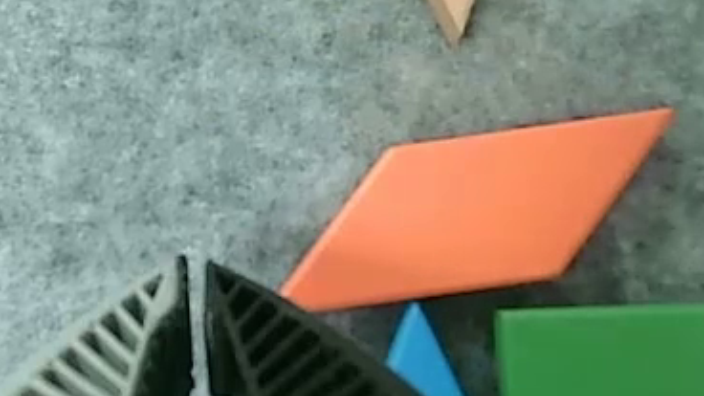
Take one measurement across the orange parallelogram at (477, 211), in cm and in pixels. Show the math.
Actual size ~ 2.4 cm
Edge pixels: (468, 137), (488, 286)
Apparent size = sqrt((488 - 468)**2 + (286 - 137)**2) = 150 px
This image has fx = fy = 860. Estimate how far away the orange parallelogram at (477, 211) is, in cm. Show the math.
Depth = focal length * actual size / apparent size = 860 * 2.4 / 150 = 13.8 cm
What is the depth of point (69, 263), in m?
0.153
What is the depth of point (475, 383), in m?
0.147
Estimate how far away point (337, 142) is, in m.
0.153
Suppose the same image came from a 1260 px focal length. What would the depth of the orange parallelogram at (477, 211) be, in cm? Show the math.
Depth = focal length * actual size / apparent size = 1260 * 2.4 / 150 = 20.2 cm
